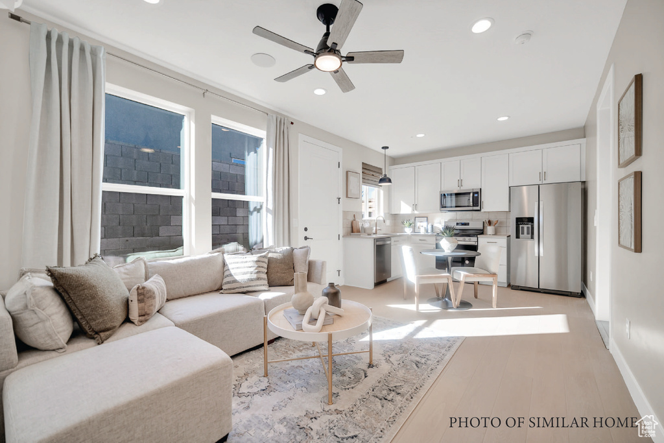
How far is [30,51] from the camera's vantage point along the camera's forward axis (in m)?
2.05

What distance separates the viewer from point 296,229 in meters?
4.12

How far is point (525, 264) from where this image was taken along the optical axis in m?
4.59

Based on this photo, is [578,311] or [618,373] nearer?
[618,373]

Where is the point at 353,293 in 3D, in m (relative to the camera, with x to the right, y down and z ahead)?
(0.34, 1.12, 4.50)

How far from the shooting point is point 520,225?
4.68 metres

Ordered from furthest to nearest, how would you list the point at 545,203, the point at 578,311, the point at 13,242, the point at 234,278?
the point at 545,203, the point at 578,311, the point at 234,278, the point at 13,242

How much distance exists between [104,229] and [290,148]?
2.33 m

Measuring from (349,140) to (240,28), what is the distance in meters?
3.21

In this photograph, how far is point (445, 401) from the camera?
1.81 m

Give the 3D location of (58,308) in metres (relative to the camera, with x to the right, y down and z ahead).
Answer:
(-1.50, 0.48, 1.59)

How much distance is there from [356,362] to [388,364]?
0.24 metres

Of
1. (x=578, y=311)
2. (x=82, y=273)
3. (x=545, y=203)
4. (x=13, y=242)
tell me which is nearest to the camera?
(x=82, y=273)

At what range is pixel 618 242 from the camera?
2.13 m

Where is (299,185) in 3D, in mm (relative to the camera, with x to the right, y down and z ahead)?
(-473, -515, 4191)

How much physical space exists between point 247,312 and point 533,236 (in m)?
4.41

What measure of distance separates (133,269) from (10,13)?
6.37 feet

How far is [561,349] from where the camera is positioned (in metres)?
2.51

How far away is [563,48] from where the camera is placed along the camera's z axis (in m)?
2.46

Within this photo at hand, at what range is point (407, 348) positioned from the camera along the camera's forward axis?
2.52m

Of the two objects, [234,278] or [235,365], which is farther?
[234,278]

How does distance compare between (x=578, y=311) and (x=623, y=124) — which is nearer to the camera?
(x=623, y=124)

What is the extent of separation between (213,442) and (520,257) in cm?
486
